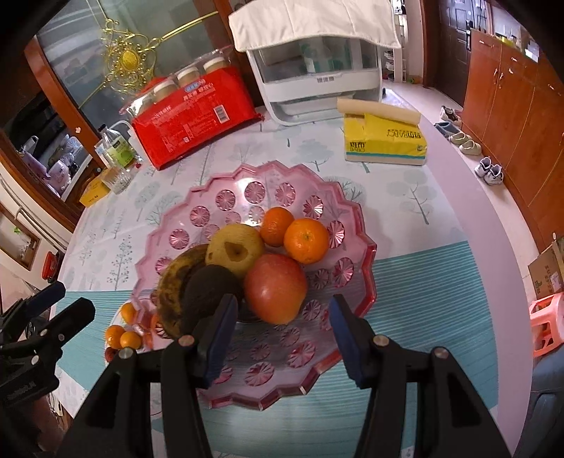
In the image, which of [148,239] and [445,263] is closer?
[445,263]

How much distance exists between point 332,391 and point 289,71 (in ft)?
1.60

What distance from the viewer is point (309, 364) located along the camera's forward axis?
15.0 cm

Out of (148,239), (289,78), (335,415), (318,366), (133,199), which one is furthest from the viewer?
(133,199)

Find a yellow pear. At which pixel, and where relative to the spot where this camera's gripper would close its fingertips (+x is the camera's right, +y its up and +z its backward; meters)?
[234,252], offset (-0.052, 0.026, -0.098)

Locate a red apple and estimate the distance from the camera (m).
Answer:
(275,289), 0.184 m

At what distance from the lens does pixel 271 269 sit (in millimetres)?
192

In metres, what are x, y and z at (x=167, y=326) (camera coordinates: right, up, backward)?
(-0.121, -0.089, -0.191)

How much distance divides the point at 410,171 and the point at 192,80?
493mm

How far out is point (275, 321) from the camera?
0.19 m

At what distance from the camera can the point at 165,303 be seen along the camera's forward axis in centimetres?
20.4

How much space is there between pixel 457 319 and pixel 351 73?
426 millimetres

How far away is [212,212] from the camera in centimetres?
28.6

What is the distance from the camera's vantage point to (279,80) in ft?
1.03

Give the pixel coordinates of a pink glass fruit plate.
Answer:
(356, 218)

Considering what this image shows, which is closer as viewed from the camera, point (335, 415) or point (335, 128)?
point (335, 415)

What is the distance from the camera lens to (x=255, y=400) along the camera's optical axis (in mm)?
133

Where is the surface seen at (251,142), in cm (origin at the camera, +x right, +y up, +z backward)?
(-6.6, 21.5, -42.3)

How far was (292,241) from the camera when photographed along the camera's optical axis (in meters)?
0.20

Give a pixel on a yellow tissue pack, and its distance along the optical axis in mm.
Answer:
(386, 141), 269 mm
